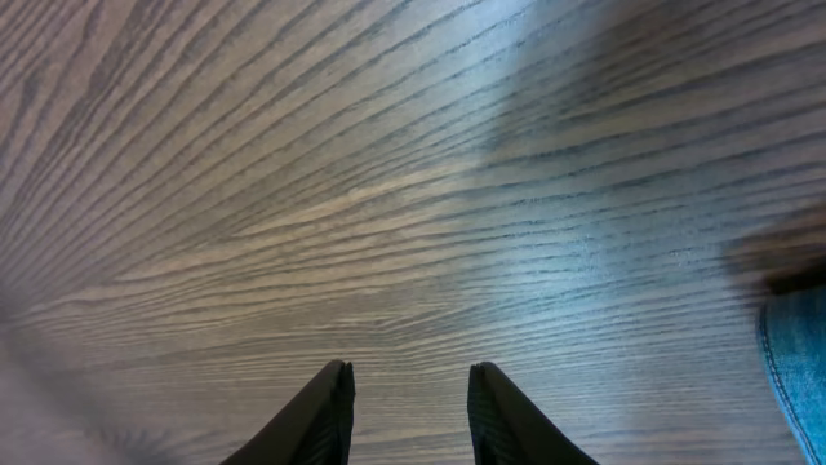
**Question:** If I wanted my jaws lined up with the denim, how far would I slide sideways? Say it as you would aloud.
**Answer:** Right one hundred twenty-two millimetres

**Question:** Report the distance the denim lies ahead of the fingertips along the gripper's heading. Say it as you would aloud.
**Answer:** Thirty-seven millimetres

